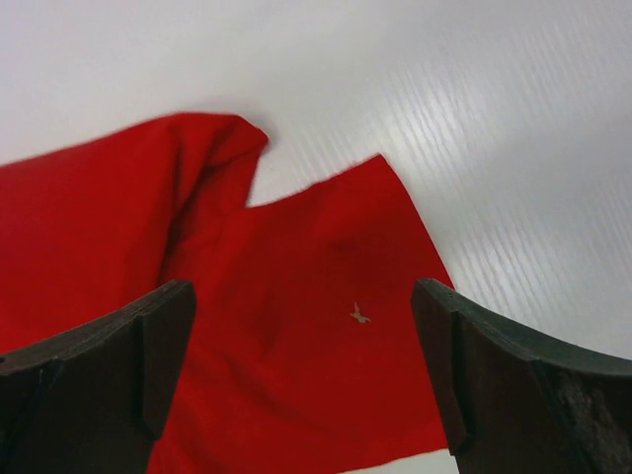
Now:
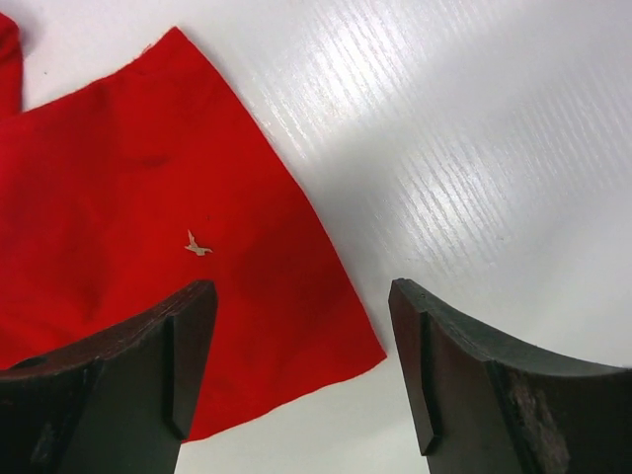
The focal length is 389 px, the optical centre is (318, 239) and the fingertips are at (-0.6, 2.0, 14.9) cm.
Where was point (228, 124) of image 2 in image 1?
[405, 228]
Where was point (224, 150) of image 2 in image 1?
[398, 246]
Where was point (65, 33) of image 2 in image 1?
[296, 144]
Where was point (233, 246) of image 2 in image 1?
[388, 319]
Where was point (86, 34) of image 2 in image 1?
[312, 147]
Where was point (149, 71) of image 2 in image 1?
[354, 182]
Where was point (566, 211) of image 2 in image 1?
out of view
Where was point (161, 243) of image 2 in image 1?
[332, 308]
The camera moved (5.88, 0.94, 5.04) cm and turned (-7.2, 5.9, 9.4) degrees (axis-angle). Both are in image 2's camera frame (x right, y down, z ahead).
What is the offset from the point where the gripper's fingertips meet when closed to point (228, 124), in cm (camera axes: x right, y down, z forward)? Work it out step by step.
In image 1: (405, 228)
Lens distortion: small
With the camera's turn undone = (405, 228) rotated by (7.2, -5.9, -9.4) degrees = (358, 169)
Parallax in x = 358 - 228 = 130 px
Pixels from centre = 358 - 318 = 40 px
Depth = (focal length * move right - pixels from centre * move ahead) / parallax = (389 * 5.88 - 40 * 5.04) / 130 = (2287.32 - 201.6) / 130 = 2085.72 / 130 = 16.0 cm
Right of the camera = (x - centre x) * depth / focal length = (228 - 318) * 16.0 / 389 = -3.7 cm
Down from the camera = (y - centre y) * depth / focal length = (124 - 239) * 16.0 / 389 = -4.7 cm
From the fingertips = (right, down, depth) - fingertips = (-3.7, -4.7, 16.0) - (-0.6, 2.0, 14.9) = (-3.1, -6.7, 1.1) cm
Would the fingertips close on that exact spot? no
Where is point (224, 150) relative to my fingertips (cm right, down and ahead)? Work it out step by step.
In image 1: (398, 246)
Lens distortion: small
With the camera's turn undone = (398, 246) rotated by (7.2, -5.9, -9.4) degrees = (354, 188)
Parallax in x = 354 - 224 = 130 px
Pixels from centre = 354 - 318 = 36 px
Depth = (focal length * move right - pixels from centre * move ahead) / parallax = (389 * 5.88 - 36 * 5.04) / 130 = (2287.32 - 181.44) / 130 = 2105.88 / 130 = 16.2 cm
Right of the camera = (x - centre x) * depth / focal length = (224 - 318) * 16.2 / 389 = -3.9 cm
Down from the camera = (y - centre y) * depth / focal length = (150 - 239) * 16.2 / 389 = -3.7 cm
From the fingertips = (right, down, depth) - fingertips = (-3.9, -3.7, 16.2) - (-0.6, 2.0, 14.9) = (-3.3, -5.7, 1.3) cm
Would the fingertips close on that exact spot? no
